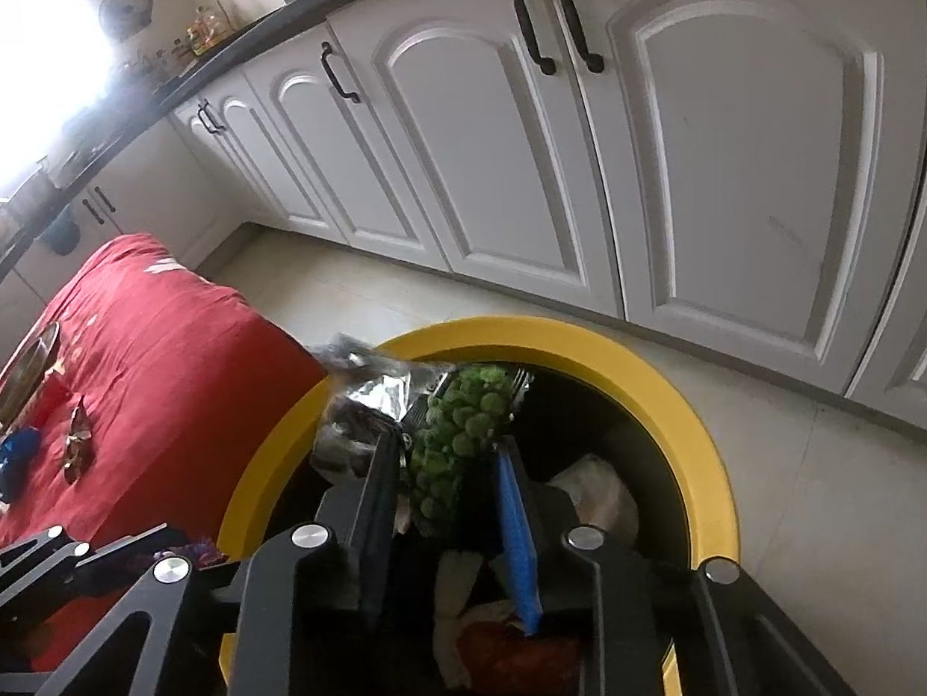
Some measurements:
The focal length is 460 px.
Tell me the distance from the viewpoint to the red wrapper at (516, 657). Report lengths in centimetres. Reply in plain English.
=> The red wrapper at (516, 657) sits 29.6 centimetres from the camera.
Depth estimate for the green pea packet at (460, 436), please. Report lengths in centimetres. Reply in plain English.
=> The depth of the green pea packet at (460, 436) is 11.1 centimetres.
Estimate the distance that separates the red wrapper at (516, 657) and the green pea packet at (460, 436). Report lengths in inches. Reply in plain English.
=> A straight line from the red wrapper at (516, 657) to the green pea packet at (460, 436) would be 11.8 inches long.
